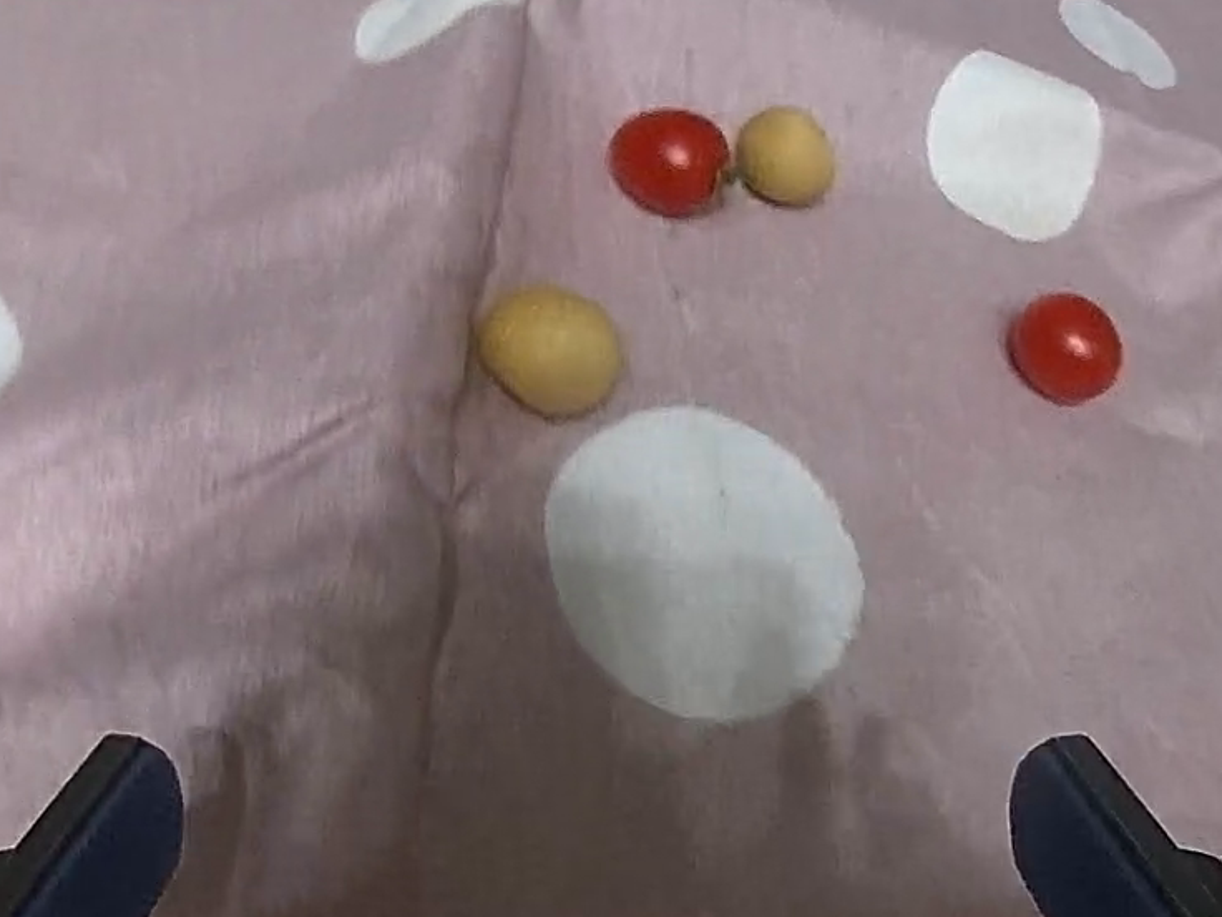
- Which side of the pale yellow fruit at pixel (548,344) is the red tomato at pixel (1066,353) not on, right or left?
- left
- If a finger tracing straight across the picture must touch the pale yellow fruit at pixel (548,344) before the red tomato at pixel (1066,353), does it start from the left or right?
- left
